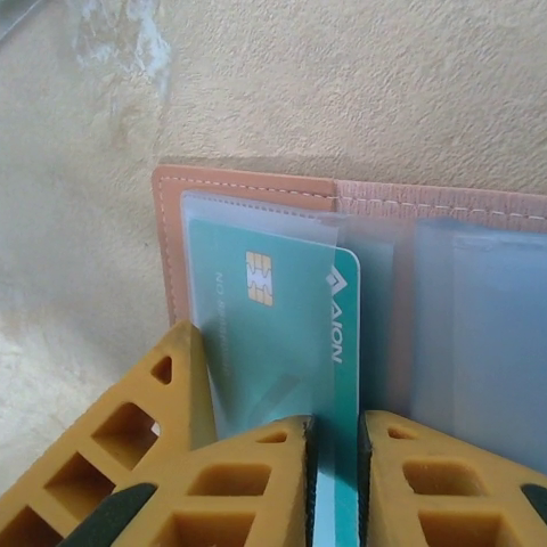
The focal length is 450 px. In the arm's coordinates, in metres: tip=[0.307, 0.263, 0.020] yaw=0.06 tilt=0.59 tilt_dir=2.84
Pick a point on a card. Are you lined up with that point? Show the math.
Card: pixel (282, 319)
Spot straight below the gripper: (339, 432)
Error right in the image: about -0.014 m
Error up in the image: about 0.023 m
Image right, in the arm's axes = (cos(yaw), sin(yaw)) = (cos(0.06), sin(0.06)) = (0.998, 0.060)
Image up, in the arm's axes = (-sin(yaw), cos(yaw)) = (-0.060, 0.998)
Move = error right * image right + error up * image up = -0.014 * (0.998, 0.060) + 0.023 * (-0.060, 0.998) = (-0.015, 0.022) m
New position = tip + move = (0.307, 0.263) + (-0.015, 0.022) = (0.292, 0.285) m
Distance to move = sqrt((-0.015)^2 + 0.022^2) = 0.027 m
Lined up (within 0.02 m)? 0.027 >= 0.02, so no
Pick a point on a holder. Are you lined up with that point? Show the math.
Holder: pixel (246, 188)
Spot straight below the gripper: (339, 432)
Error right in the image: about -0.030 m
Error up in the image: about 0.049 m
Image right, in the arm's axes = (cos(yaw), sin(yaw)) = (cos(0.06), sin(0.06)) = (0.998, 0.060)
Image up, in the arm's axes = (-sin(yaw), cos(yaw)) = (-0.060, 0.998)
Move = error right * image right + error up * image up = -0.030 * (0.998, 0.060) + 0.049 * (-0.060, 0.998) = (-0.033, 0.047) m
New position = tip + move = (0.307, 0.263) + (-0.033, 0.047) = (0.274, 0.310) m
Distance to move = sqrt((-0.033)^2 + 0.047^2) = 0.057 m
Lined up (within 0.02 m)? 0.057 >= 0.02, so no
